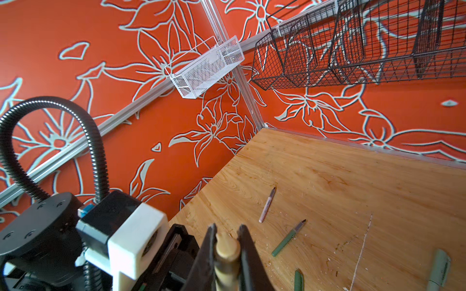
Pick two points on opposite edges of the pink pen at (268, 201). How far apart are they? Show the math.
Real span ~ 12.0 cm
Endpoints: (260, 222), (274, 187)
Apparent span = sqrt((274 - 260)**2 + (222 - 187)**2) = 38 px
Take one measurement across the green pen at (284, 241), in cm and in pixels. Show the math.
Real span ~ 12.2 cm
Endpoints: (272, 255), (305, 219)
Apparent span = sqrt((305 - 272)**2 + (255 - 219)**2) = 49 px
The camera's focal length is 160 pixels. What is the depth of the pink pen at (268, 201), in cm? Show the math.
Distance = focal length * real span / apparent span = 160 * 12.0 / 38 = 50.5 cm
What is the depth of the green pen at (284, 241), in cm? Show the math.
Distance = focal length * real span / apparent span = 160 * 12.2 / 49 = 39.8 cm
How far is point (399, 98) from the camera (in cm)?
40.0
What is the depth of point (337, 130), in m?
0.584
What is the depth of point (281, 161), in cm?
63.9
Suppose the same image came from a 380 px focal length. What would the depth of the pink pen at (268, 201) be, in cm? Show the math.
Distance = focal length * real span / apparent span = 380 * 12.0 / 38 = 120.0 cm
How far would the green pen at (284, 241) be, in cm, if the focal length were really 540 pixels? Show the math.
Distance = focal length * real span / apparent span = 540 * 12.2 / 49 = 134.4 cm
